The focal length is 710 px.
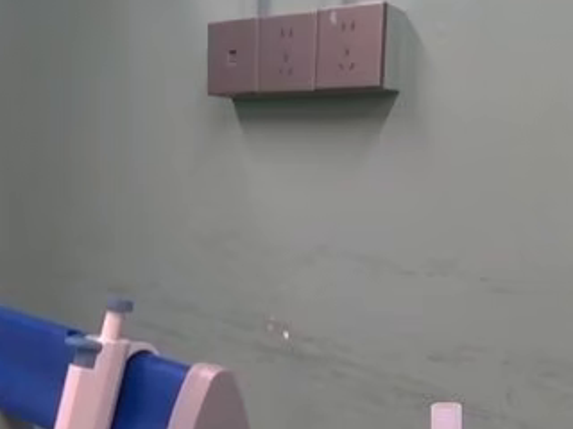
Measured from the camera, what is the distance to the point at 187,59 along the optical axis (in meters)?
0.983

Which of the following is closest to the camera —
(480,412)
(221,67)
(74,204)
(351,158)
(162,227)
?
(480,412)

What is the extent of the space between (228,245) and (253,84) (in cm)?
20.8

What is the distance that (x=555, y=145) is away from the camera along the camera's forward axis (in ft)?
2.111

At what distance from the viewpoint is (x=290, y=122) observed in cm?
86.3

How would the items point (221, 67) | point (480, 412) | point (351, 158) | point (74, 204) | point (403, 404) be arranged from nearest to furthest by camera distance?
point (480, 412) < point (403, 404) < point (351, 158) < point (221, 67) < point (74, 204)

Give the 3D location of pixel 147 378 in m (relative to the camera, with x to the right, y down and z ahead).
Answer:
(-0.084, 0.101, 0.441)

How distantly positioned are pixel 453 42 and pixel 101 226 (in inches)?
24.48

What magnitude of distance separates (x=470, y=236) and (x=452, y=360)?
0.131 m

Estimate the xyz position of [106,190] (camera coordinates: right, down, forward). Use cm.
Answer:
(-26.0, -3.2, 110.0)

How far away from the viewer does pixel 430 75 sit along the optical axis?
2.417ft

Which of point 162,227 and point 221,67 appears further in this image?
point 162,227

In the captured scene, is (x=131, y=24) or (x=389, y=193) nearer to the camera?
(x=389, y=193)

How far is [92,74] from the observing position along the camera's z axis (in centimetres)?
112.1

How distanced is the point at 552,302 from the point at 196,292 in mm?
498

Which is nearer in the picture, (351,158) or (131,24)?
(351,158)

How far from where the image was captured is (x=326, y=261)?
0.824 metres

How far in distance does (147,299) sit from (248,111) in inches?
12.48

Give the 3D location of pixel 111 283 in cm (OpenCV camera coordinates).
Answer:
(-25.5, 10.5, 109.2)

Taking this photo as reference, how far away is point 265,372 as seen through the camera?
34.87 inches

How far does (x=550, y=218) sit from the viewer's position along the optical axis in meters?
0.644

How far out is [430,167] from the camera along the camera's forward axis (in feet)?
2.407

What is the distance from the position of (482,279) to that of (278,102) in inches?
13.37
